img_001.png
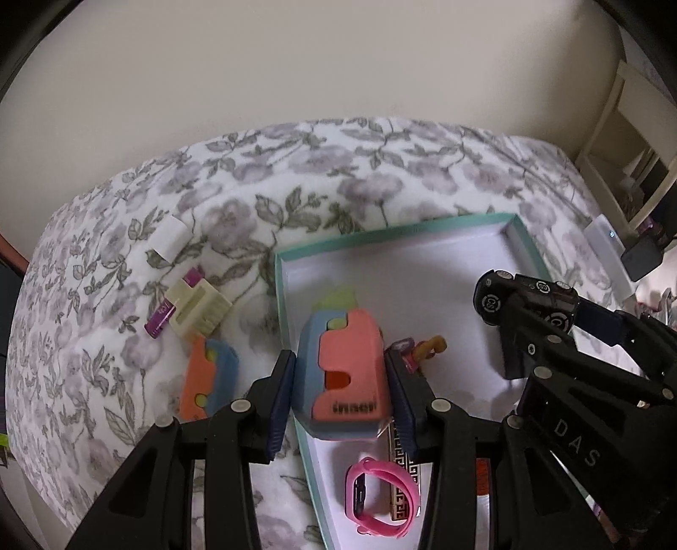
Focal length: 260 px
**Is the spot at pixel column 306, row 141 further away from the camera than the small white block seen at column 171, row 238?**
yes

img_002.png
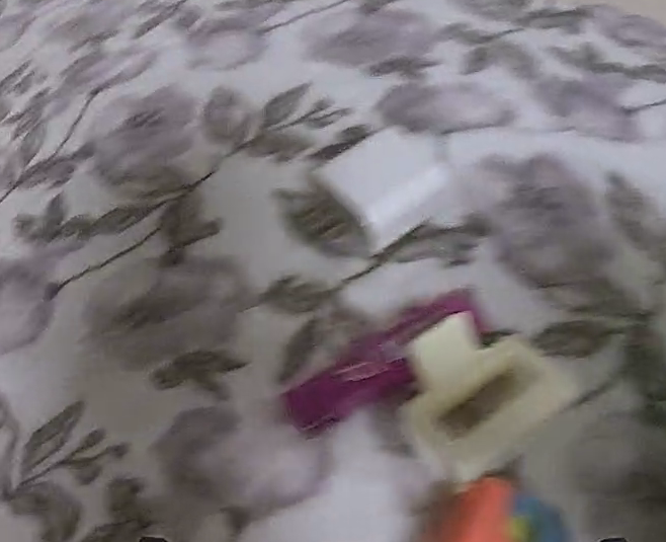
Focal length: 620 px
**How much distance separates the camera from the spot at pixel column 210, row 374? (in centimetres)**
23.6 centimetres

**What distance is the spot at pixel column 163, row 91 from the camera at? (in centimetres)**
34.0 centimetres

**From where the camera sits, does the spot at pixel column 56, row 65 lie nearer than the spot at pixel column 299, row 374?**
no

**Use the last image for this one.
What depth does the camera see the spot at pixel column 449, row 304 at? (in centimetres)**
23.3 centimetres

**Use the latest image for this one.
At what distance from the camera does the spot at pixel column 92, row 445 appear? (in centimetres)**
22.3 centimetres

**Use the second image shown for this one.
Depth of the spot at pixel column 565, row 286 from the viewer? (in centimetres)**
24.2 centimetres

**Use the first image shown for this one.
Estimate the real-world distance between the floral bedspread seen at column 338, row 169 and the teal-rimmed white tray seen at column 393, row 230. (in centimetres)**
12.2 centimetres

